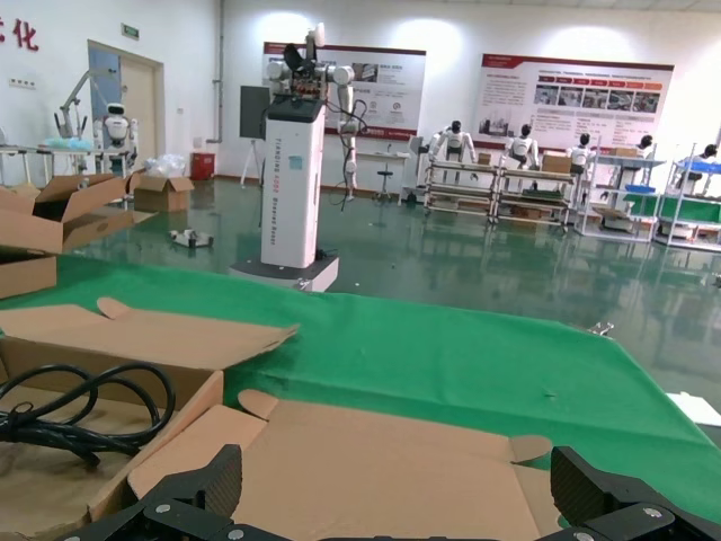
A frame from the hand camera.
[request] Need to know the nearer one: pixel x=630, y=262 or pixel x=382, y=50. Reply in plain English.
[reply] Measured from the camera, the closer of pixel x=630, y=262 and pixel x=382, y=50 is pixel x=630, y=262.
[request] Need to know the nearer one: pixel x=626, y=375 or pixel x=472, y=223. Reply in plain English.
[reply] Measured from the camera, the closer of pixel x=626, y=375 and pixel x=472, y=223 is pixel x=626, y=375.
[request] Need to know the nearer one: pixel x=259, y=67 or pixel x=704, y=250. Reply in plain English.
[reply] Measured from the camera, the closer of pixel x=259, y=67 and pixel x=704, y=250 is pixel x=704, y=250.
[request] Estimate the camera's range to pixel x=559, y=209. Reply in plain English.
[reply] In camera coordinates, pixel x=559, y=209 has a depth of 6.03 metres.
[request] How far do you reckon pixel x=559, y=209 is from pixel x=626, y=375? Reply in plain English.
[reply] The distance from pixel x=559, y=209 to pixel x=626, y=375 is 5.98 metres.
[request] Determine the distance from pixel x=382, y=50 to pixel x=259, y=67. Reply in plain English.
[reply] The 3D distance between pixel x=382, y=50 and pixel x=259, y=67 comes to 1.90 metres.
